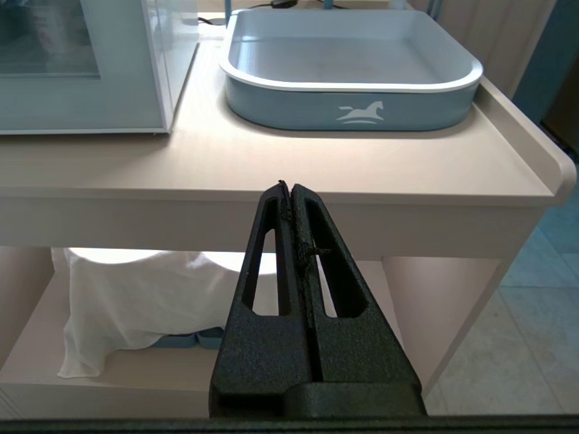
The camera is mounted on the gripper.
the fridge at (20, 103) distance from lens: 41 cm.
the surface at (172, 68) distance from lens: 48 cm.
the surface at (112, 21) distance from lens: 37 cm.
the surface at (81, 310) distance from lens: 70 cm.
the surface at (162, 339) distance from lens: 77 cm.
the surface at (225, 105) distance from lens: 53 cm.
